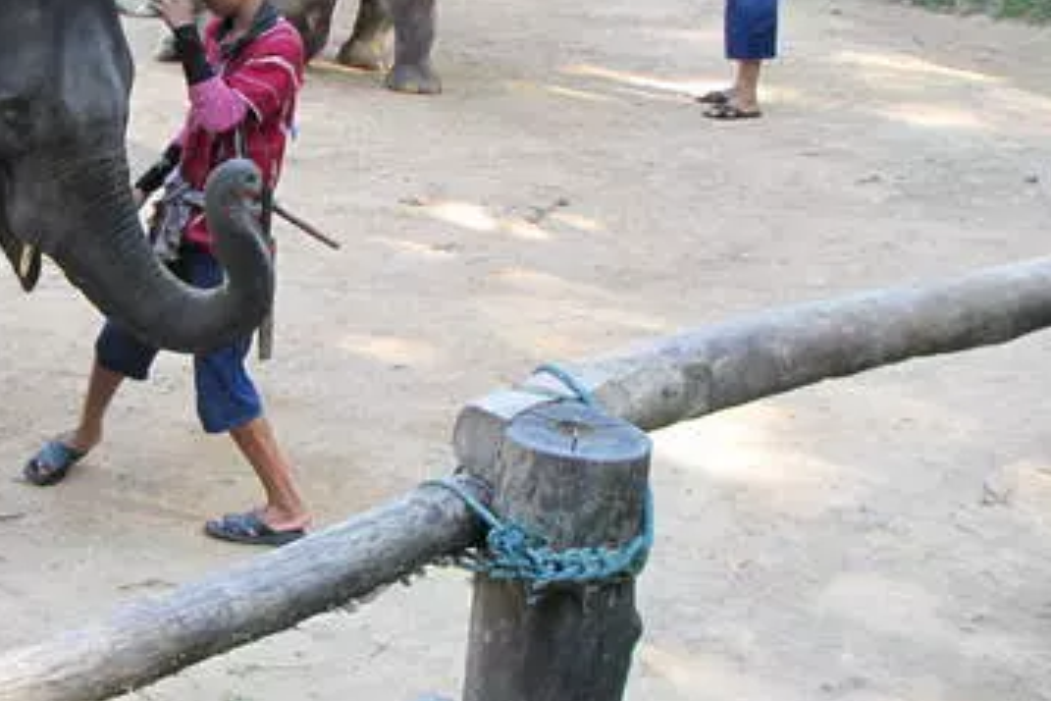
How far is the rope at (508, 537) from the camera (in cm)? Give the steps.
Edge pixels: (545, 364), (545, 591)
Actual size ≈ 27.4 cm
Size in pixels = 591 − 364 = 227 px
Focal length ≈ 2550 px
Distance from the camera = focal length × actual size / size in pixels = 2550 × 27.4 / 227 = 307.8 cm
